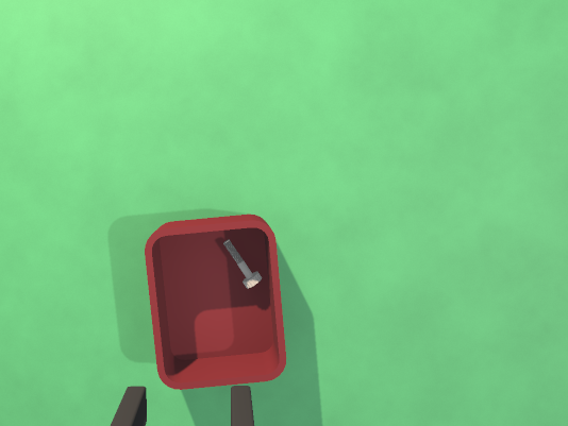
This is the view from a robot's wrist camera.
How far forward along the gripper's pointing direction does the tray at (215, 303) sit relative to the gripper's fingertips in centimeters? Reply in plain English.
Answer:
Something like 24.9 centimeters.
Is the bolt at (243, 267) inside 50 centimeters of the manipulator's finger tips? Yes or no?
Answer:
Yes.
Does the spot at pixel (429, 334) lie left or right of the jaws? Reply in plain English.
Answer:
For the spot at pixel (429, 334), it's right.
Please say distance from gripper finger tip until the spot at pixel (210, 196). [centimeters] Reply in plain English.
Answer:
I'd put it at 25.5 centimeters.
How far is the tray at (215, 303) laterally from where the fingertips are in centimeters? Reply in plain English.
Answer:
Close to 0.1 centimeters right.
Robot self-check: advance 10 centimeters in gripper direction; still short of the spot at pixel (429, 334)? Yes or no?
Answer:
Yes.
